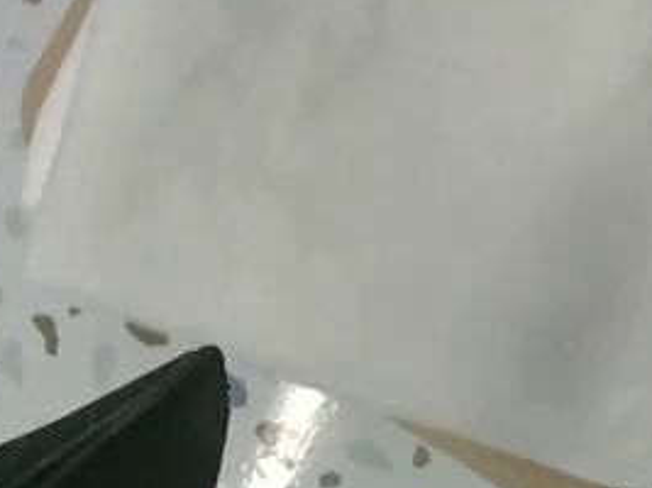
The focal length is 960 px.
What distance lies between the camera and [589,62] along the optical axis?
257 millimetres

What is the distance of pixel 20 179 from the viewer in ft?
1.448

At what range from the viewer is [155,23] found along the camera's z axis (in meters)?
0.292

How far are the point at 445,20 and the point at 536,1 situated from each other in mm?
26

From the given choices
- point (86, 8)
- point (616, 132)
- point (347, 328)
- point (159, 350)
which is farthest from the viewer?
point (159, 350)

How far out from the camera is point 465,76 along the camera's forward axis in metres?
0.266

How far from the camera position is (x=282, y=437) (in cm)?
42.4

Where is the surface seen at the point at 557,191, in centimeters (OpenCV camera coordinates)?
(6.4, -1.5, 25.9)

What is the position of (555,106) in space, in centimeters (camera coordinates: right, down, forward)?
(6.3, -3.8, 25.9)

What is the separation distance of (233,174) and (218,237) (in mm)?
19

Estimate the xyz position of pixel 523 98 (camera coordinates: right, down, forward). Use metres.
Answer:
(0.055, -0.040, 0.261)

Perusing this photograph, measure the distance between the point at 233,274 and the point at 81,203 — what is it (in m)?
0.052

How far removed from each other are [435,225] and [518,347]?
42 millimetres

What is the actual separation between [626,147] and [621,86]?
1.7 centimetres

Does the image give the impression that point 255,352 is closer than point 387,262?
No

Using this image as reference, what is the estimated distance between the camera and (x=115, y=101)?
0.298m

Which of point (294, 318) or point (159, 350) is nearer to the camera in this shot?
point (294, 318)

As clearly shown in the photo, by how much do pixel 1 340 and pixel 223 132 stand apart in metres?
0.217

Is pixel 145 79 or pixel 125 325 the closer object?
pixel 145 79

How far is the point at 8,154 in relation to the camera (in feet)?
1.447

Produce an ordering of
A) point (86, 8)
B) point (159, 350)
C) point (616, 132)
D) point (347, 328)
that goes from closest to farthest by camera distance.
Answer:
point (616, 132) → point (347, 328) → point (86, 8) → point (159, 350)

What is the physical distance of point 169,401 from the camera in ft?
0.423

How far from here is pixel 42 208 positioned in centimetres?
31.8
